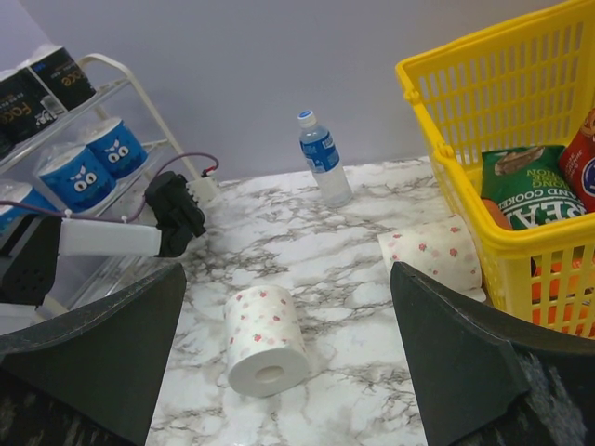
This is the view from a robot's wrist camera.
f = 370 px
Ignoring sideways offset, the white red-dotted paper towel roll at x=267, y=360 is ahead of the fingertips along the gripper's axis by 3.4 inches.
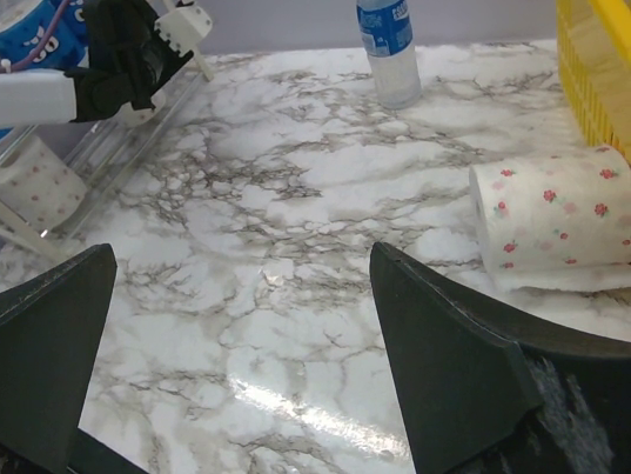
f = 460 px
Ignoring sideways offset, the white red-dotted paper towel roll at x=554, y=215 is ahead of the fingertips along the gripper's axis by 6.1 inches.
